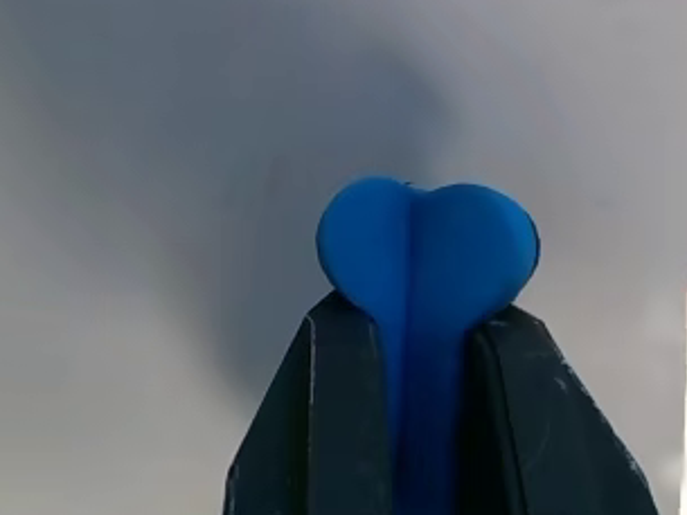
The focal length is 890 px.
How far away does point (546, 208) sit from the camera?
5.77 inches

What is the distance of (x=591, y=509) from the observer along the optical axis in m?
0.081

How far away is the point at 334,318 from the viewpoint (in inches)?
4.15

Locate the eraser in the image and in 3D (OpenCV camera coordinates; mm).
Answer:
[426, 246], at (10, -1, 109)

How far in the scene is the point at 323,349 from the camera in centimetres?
10.0

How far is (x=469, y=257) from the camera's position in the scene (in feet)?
0.349

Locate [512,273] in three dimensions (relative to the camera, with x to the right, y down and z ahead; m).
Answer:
(0.020, 0.002, 0.105)

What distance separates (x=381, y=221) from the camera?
0.360 feet

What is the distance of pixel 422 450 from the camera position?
10.8 centimetres

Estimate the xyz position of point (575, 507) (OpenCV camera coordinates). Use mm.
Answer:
(21, 23, 82)

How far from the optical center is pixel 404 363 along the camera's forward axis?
0.108 metres
